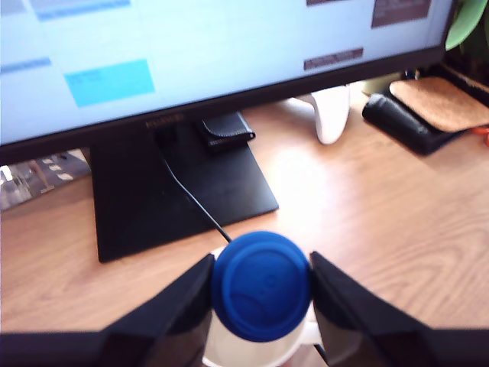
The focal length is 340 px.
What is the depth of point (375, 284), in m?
0.31
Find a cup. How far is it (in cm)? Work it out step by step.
Position in the image: (262, 321)
Edges: (212, 299), (310, 299)
Size in pixels = 310 - 212 = 98 px
Real size ≈ 3.2 cm
Distance from the camera = focal length × real size / size in pixels = 340 × 3.2 / 98 = 11.1 cm
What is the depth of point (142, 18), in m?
0.25
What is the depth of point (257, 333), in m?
0.11
